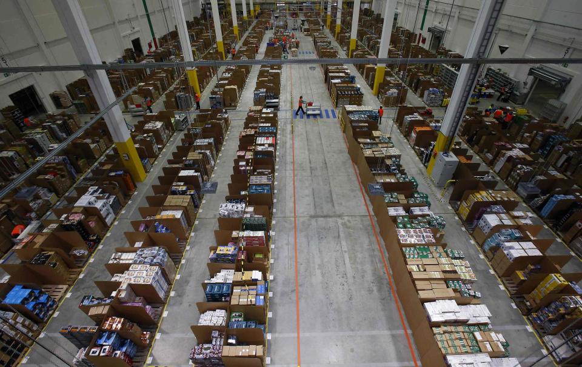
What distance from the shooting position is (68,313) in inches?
330

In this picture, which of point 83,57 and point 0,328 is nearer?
point 0,328

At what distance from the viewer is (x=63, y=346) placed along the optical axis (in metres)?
7.76

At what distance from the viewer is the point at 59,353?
298 inches

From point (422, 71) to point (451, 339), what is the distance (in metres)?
22.9

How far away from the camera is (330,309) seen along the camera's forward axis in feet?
27.5

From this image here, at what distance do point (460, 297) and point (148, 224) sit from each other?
33.8ft

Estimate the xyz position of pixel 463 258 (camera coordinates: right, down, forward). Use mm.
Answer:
(5916, 2589, 9258)

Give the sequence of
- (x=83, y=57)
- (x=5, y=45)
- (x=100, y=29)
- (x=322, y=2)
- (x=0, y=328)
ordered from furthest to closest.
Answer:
(x=322, y=2) > (x=100, y=29) > (x=5, y=45) > (x=83, y=57) > (x=0, y=328)

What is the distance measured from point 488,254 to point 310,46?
117 ft

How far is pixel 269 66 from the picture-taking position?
27.5 meters

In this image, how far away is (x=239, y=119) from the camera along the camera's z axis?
19.3 meters

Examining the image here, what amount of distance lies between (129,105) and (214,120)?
8.29 m

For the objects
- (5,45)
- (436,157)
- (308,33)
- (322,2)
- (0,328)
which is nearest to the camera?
(0,328)

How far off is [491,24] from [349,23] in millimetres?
40674

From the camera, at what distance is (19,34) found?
17281 millimetres

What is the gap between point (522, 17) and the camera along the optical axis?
733 inches

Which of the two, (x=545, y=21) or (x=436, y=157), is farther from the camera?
(x=545, y=21)

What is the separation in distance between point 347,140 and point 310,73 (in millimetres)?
14330

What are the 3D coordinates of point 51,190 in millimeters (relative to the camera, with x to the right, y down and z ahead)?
(-10945, 318, 12320)

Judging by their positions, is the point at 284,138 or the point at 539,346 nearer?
the point at 539,346

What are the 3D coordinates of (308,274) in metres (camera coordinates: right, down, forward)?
(0.60, 3.16, 9.35)

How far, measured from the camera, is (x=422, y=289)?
7.54m
